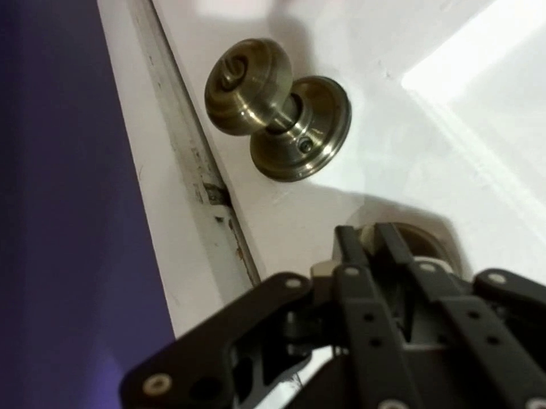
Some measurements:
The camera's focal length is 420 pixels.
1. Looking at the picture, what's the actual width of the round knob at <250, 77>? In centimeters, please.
I'd say 4.5 cm.
